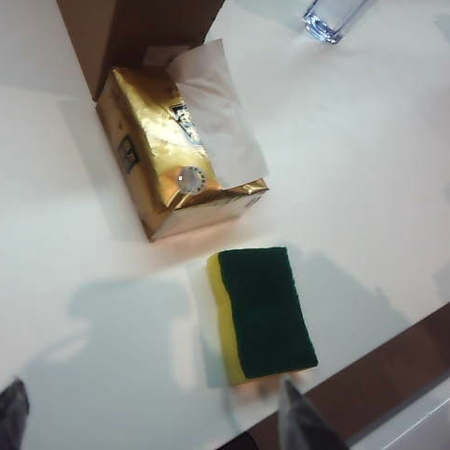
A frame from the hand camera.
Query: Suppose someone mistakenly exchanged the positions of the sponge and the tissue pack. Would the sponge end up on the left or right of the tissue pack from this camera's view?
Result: Left.
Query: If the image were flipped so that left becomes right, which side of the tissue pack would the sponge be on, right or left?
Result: Left.
